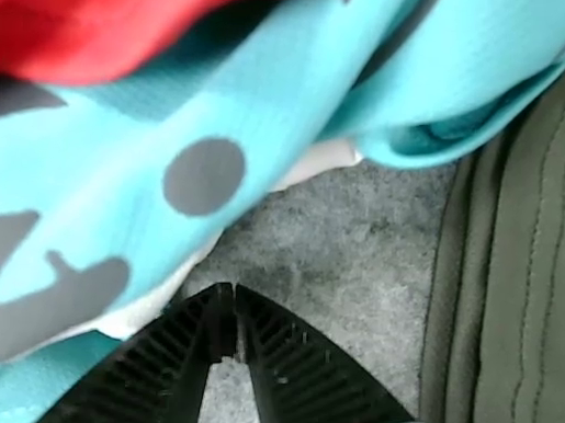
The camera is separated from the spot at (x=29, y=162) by 0.06 meters.
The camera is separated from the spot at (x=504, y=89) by 0.08 meters.
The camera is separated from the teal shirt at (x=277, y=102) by 0.06 meters.
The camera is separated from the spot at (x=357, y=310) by 0.13 meters.
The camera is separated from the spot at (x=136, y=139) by 0.06 meters.
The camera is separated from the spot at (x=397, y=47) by 0.07 meters.
